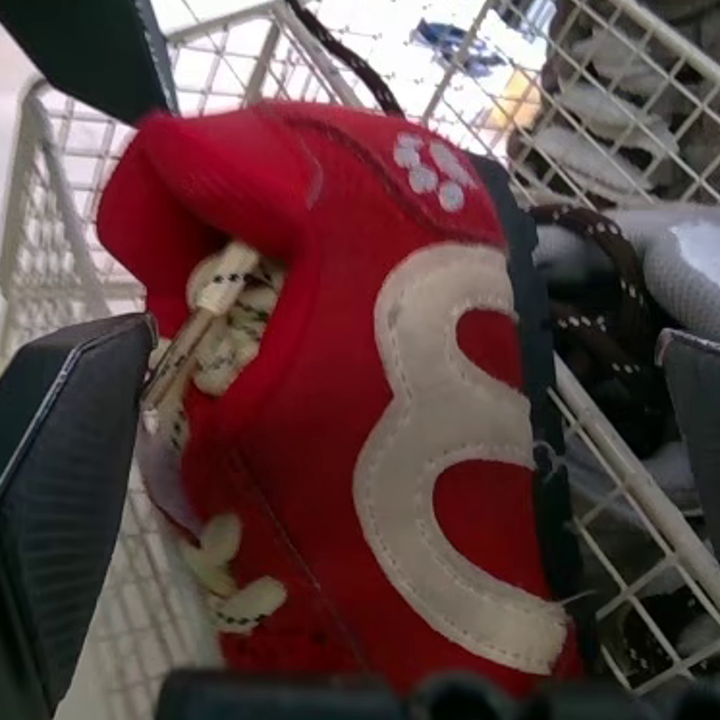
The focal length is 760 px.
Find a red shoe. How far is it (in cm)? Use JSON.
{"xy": [390, 568], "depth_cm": 10.2}
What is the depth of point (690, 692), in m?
0.05
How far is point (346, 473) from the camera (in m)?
0.10
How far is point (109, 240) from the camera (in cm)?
11.6
